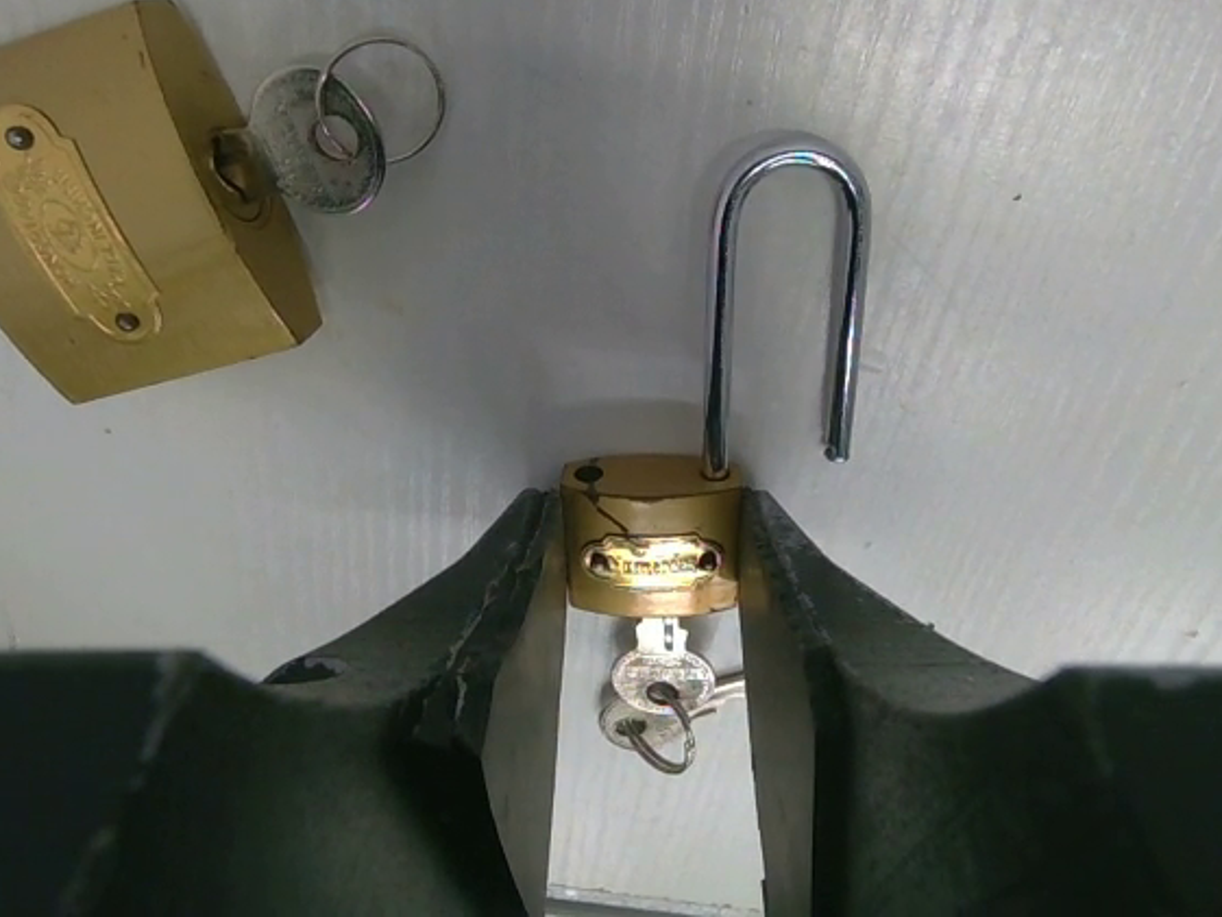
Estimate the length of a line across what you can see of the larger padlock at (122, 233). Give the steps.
Real span: about 4.8 cm
Endpoints: (54, 29), (171, 380)
Apparent span = sqrt((171 - 54)^2 + (380 - 29)^2) = 370 px
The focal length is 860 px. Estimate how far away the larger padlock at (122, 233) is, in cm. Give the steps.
Depth = focal length * real span / apparent span = 860 * 4.8 / 370 = 11.2 cm
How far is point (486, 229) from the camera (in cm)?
12.9
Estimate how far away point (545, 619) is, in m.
0.087
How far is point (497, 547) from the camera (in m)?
0.107
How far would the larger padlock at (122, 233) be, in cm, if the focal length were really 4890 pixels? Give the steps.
Depth = focal length * real span / apparent span = 4890 * 4.8 / 370 = 63.4 cm
